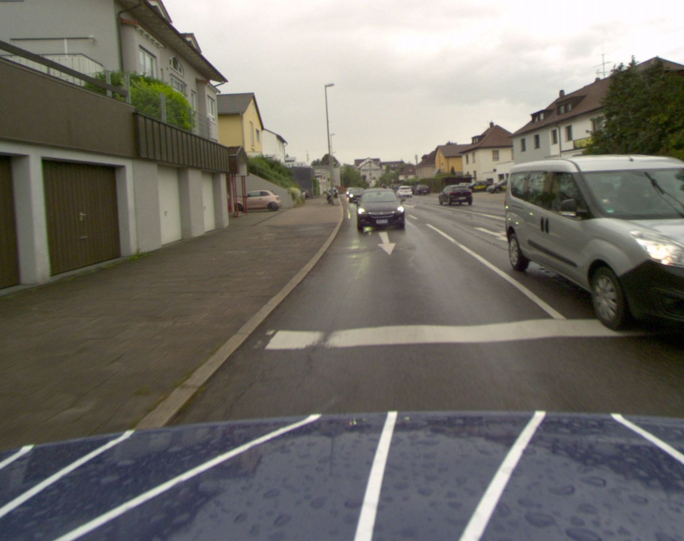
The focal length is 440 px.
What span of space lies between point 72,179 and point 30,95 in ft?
6.57

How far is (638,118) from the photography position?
20.6 metres

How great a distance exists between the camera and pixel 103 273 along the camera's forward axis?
9763mm

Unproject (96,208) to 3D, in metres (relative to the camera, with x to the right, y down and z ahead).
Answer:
(-5.27, -1.42, 10.17)

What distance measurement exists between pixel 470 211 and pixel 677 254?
2213cm

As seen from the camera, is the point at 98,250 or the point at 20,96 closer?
the point at 20,96

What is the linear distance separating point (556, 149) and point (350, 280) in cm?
3930

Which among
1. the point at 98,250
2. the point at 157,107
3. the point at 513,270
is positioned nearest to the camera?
the point at 513,270

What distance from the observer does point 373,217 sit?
50.1 ft

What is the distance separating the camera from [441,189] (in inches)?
2547

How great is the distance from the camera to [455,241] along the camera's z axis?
12464 millimetres

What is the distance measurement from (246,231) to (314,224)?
123 inches

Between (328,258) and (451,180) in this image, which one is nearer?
(328,258)

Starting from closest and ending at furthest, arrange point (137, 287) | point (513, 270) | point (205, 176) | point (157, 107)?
point (513, 270) → point (137, 287) → point (157, 107) → point (205, 176)

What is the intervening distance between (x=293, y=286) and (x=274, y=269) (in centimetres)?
170

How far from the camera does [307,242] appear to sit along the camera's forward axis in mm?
13188

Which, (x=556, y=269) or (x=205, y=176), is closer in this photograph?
(x=556, y=269)

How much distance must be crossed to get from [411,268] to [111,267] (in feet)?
22.1

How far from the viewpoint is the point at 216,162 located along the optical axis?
17254mm

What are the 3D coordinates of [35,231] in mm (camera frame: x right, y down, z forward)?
(-5100, -718, 8056)

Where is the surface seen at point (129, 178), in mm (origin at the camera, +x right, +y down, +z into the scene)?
(-4994, -2262, 10887)

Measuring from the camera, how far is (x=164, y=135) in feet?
40.7

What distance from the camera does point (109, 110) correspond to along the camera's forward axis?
32.1 feet
